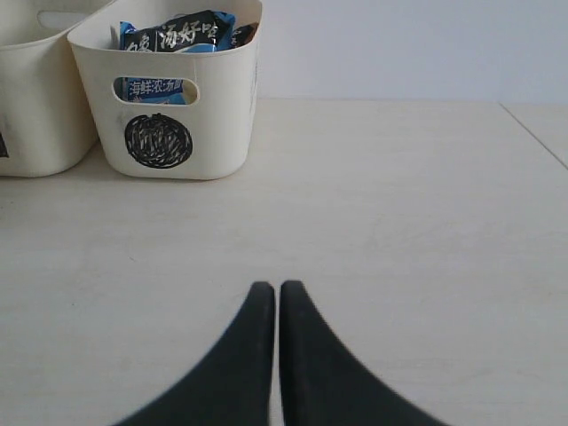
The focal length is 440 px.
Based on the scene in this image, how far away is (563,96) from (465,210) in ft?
1.187

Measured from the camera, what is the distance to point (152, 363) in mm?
298

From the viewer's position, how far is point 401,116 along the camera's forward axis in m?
0.628

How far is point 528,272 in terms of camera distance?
0.379 meters

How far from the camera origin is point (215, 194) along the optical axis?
46.1 centimetres

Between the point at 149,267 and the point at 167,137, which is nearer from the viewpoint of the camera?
the point at 149,267

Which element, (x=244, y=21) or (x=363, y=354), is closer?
(x=363, y=354)

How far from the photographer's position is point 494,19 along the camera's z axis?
59.9 centimetres

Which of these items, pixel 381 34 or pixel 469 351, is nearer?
pixel 469 351

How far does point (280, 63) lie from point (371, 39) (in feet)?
0.433

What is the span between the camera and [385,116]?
2.055ft

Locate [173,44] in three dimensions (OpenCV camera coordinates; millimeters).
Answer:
(-114, -155, 458)

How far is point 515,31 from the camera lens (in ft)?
1.998

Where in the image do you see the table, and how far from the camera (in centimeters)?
(399,249), 39.6 centimeters

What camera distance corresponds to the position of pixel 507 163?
20.71 inches

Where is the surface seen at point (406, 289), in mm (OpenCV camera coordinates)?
(101, 78, 358)

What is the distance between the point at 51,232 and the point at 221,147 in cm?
17.8

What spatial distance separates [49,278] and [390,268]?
0.284 m
